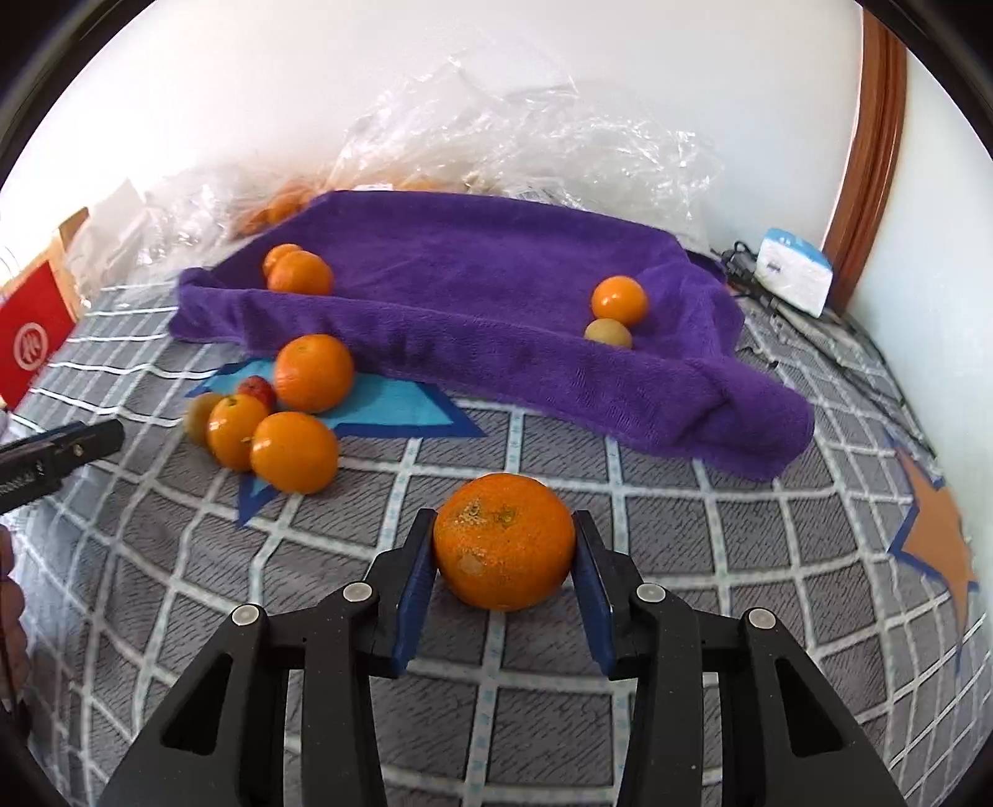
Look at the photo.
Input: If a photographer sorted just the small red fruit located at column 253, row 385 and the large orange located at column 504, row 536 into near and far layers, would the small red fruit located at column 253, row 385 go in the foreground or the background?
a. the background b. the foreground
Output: a
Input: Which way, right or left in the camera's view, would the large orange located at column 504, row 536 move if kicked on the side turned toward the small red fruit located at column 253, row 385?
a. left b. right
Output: b
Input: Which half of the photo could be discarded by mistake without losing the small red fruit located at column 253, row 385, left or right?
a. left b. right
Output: b
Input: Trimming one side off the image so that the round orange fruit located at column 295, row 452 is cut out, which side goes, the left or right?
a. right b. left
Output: b
